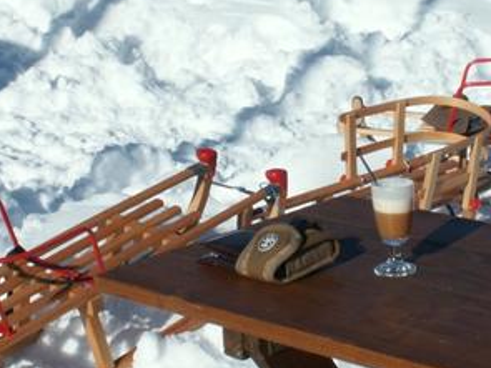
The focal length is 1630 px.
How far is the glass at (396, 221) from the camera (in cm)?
252.4
